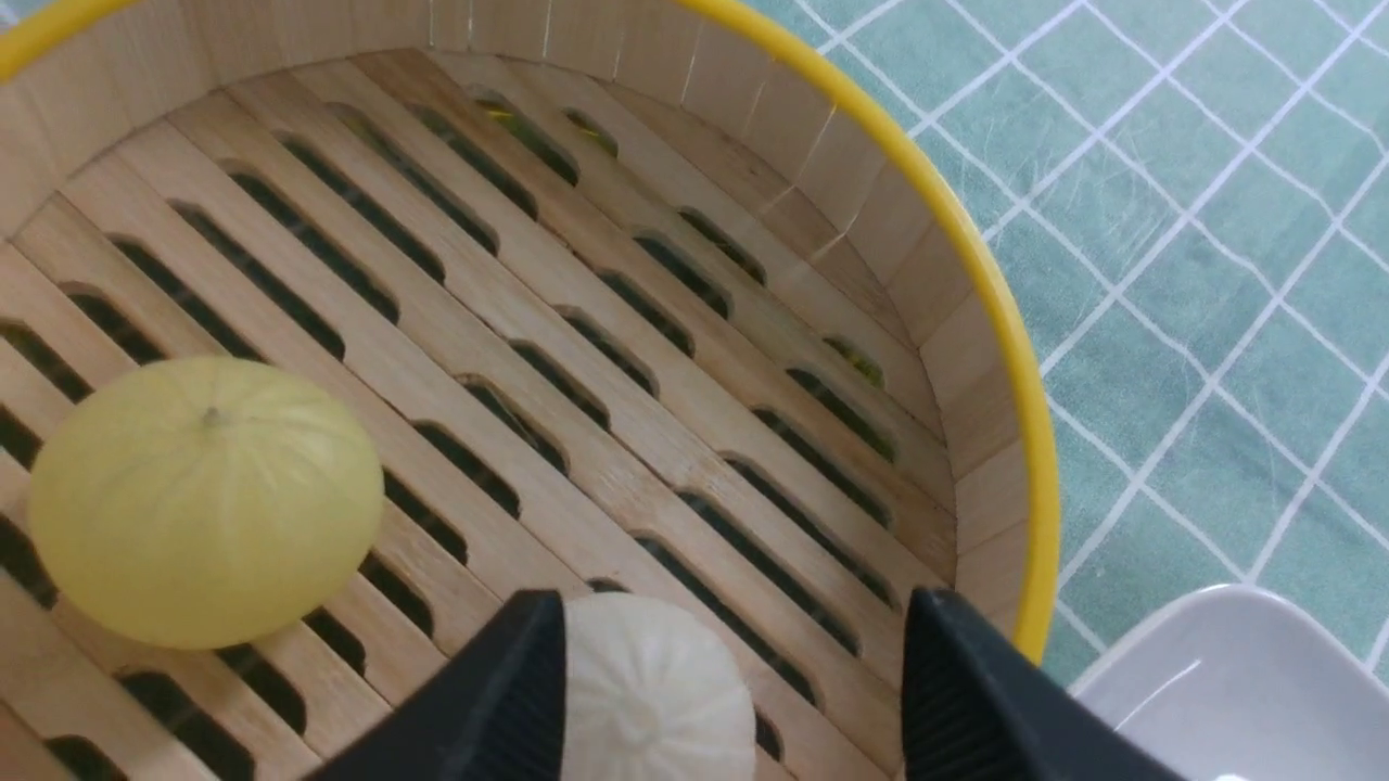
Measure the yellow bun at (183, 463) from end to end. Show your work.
True size ≈ 5.2 cm
Edge pixels: (129, 373), (282, 628)
Apparent size = √((282 - 129)² + (628 - 373)²) = 297 px
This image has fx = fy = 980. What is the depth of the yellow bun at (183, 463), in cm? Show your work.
Depth = focal length · true size / apparent size = 980 · 5.2 / 297 = 17.2 cm
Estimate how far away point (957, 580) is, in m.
0.226
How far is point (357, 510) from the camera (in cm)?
18.2
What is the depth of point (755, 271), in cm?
25.8
